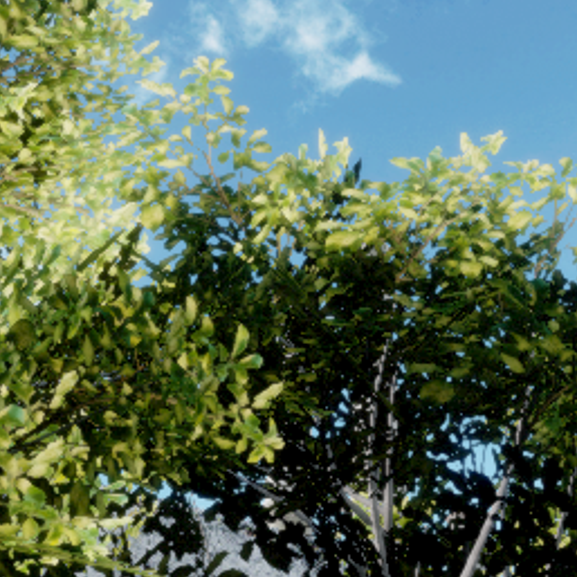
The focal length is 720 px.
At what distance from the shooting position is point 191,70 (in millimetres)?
5594

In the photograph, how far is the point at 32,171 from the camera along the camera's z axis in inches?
232

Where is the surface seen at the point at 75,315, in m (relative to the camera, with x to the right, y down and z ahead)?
(-1.05, 0.12, 4.10)

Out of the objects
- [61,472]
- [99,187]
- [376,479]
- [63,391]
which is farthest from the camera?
[99,187]

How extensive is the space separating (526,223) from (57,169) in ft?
11.5

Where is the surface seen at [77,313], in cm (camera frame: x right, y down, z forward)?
(-104, 11, 410)

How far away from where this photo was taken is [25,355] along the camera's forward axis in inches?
168

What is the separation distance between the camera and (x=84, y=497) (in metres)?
4.05

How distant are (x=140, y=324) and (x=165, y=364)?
25 centimetres

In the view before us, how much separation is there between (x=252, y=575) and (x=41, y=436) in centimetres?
949

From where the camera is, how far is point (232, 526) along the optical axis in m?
5.82

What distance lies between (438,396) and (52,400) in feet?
8.45

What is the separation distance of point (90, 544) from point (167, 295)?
6.02 feet

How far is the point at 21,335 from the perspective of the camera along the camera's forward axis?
429 cm

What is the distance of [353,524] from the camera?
417cm

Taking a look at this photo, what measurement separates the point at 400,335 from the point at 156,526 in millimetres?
3967

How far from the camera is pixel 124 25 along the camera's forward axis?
5.24 metres

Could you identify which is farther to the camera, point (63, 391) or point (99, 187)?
point (99, 187)

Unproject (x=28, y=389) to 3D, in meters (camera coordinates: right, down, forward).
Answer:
(-1.38, 0.55, 4.50)

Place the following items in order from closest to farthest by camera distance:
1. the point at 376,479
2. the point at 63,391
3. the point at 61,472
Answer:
the point at 61,472 → the point at 63,391 → the point at 376,479

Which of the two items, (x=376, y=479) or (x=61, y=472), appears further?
(x=376, y=479)

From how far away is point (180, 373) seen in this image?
3775 millimetres
